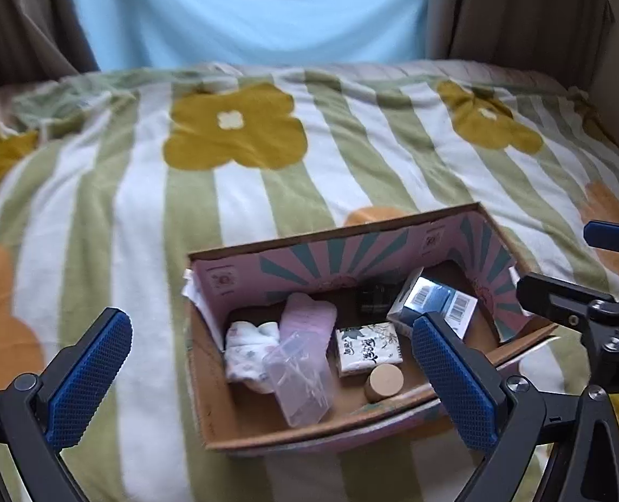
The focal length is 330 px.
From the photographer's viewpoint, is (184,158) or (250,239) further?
(184,158)

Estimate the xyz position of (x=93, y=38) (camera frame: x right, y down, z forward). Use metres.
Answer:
(-0.614, -0.610, 0.669)

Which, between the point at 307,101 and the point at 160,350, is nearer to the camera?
the point at 160,350

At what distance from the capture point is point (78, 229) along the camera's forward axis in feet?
1.12

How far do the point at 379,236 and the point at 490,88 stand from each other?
0.68m

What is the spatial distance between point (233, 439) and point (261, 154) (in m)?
0.40

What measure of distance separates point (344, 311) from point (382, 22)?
933 millimetres

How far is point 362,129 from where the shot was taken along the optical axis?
57.1 cm

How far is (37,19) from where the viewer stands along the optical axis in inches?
17.33

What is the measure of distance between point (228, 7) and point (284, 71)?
1.179 ft

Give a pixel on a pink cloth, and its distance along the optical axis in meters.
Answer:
(308, 317), 0.321 meters

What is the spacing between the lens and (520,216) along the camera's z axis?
0.46m

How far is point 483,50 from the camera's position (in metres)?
0.80

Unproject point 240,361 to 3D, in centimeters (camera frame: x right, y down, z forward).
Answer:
(-5.7, 9.6, 27.3)

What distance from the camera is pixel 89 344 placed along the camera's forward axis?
8.2 cm

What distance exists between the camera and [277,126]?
0.54 m

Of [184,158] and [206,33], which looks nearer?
[184,158]

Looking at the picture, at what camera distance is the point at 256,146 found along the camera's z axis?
50.9cm
